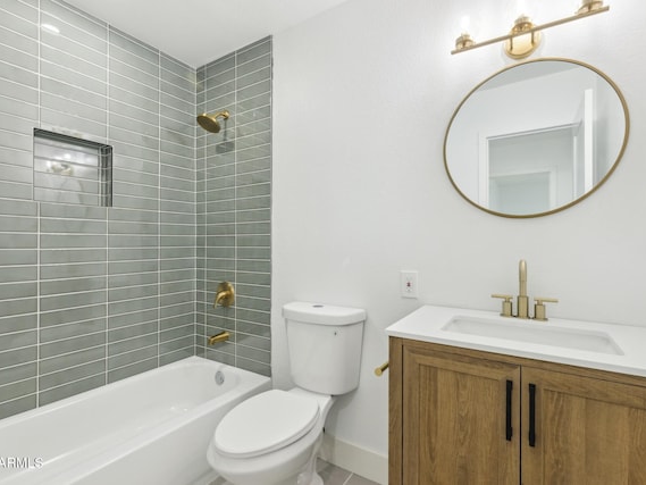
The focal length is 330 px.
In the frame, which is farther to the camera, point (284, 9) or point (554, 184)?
point (284, 9)

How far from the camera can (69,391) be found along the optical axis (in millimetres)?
1788

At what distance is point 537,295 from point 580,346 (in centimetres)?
23

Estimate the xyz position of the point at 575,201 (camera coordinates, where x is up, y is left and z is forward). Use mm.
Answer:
(151, -936, 1233)

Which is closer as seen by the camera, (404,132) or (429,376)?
(429,376)

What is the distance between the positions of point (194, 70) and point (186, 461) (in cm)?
246

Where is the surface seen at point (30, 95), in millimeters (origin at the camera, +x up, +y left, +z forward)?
(712, 1423, 1631)

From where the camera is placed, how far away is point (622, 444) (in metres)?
0.82

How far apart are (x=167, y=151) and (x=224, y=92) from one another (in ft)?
1.82

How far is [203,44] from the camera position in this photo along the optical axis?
2.16 m

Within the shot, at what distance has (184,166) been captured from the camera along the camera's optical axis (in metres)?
2.37

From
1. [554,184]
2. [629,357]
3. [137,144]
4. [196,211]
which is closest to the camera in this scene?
[629,357]

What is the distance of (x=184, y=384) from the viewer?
2.23 metres

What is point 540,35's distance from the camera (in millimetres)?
1295

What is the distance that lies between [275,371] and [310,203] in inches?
41.0

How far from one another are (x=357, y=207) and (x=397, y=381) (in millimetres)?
895

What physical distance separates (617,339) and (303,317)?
3.96 ft

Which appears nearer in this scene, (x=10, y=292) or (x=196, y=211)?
(x=10, y=292)

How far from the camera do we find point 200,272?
7.97 ft

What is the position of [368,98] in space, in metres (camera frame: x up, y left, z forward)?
(0.74, -0.23, 1.70)

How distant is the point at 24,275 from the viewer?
1616 mm

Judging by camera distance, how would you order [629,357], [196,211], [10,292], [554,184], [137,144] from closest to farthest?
[629,357] < [554,184] < [10,292] < [137,144] < [196,211]

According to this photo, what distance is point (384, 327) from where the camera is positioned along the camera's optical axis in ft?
5.43
